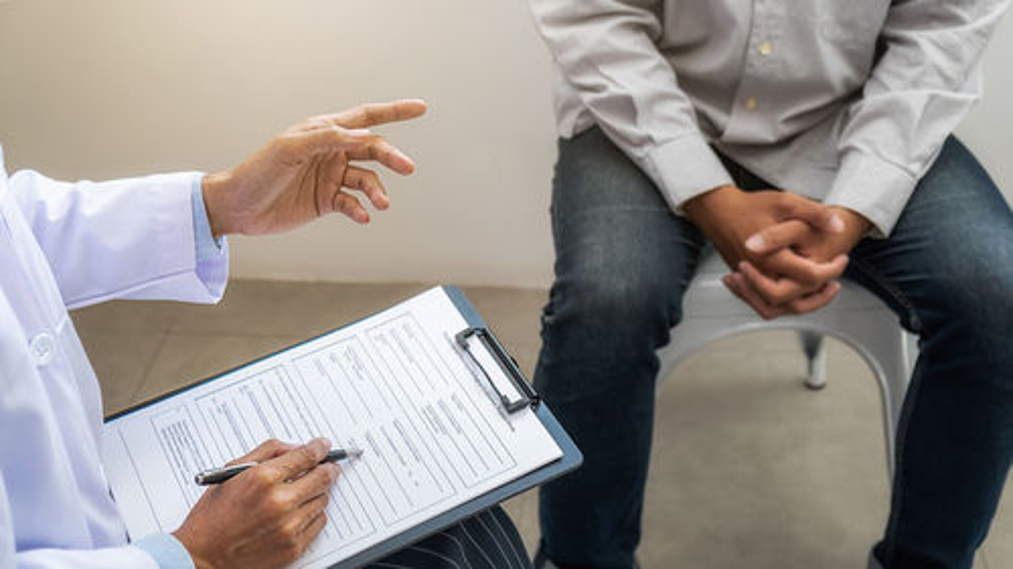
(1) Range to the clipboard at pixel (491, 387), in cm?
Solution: 111.6 centimetres
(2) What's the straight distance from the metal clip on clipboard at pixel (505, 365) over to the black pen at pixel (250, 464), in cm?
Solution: 20.2 centimetres
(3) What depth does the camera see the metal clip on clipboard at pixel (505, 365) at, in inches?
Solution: 44.2 inches
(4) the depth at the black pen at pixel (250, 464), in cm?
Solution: 105.1 centimetres
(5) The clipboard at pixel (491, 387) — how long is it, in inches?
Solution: 12.9 inches
